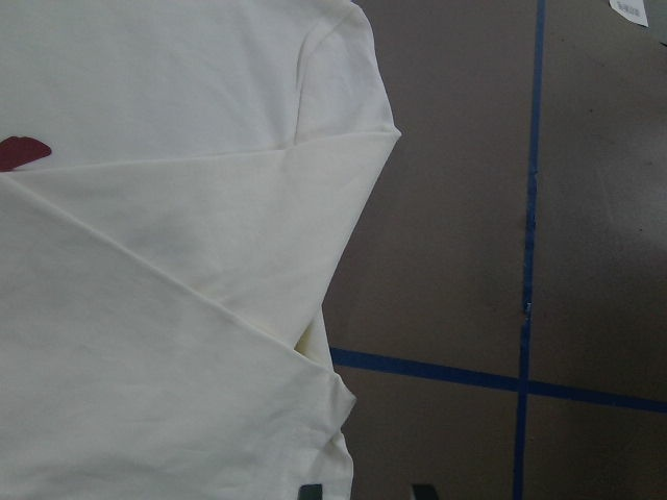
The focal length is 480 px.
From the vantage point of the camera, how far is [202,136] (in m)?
0.27

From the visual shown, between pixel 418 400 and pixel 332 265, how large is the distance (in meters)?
0.11

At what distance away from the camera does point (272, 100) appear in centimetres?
29.8

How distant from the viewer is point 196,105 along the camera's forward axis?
0.28 meters

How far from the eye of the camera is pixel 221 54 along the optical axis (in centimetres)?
28.6

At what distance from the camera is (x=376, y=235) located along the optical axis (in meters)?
0.32

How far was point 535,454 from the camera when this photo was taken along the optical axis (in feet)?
1.17

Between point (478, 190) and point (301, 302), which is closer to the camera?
point (301, 302)

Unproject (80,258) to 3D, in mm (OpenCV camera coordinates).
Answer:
(-122, 3, 233)

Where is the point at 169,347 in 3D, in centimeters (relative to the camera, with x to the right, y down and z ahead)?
(-8.2, 4.7, 24.0)

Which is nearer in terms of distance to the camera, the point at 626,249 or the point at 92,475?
the point at 92,475

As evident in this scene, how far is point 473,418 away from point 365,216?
0.16 meters

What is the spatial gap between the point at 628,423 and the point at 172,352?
1.273 feet

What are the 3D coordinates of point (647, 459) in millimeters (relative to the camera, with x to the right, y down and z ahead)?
(273, 181, 419)

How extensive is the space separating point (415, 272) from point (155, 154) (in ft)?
0.59

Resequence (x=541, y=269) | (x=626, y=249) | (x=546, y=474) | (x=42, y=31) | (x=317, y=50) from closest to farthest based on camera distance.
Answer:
(x=42, y=31), (x=317, y=50), (x=546, y=474), (x=541, y=269), (x=626, y=249)

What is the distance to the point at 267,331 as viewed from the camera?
0.870ft

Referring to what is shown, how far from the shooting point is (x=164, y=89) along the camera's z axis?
0.878 ft

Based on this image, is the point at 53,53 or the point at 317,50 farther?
the point at 317,50

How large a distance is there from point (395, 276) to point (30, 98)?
227 mm

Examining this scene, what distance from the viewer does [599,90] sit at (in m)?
0.47

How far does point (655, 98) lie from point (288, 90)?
44.2cm

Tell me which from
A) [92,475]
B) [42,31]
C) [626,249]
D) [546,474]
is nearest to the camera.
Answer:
[92,475]
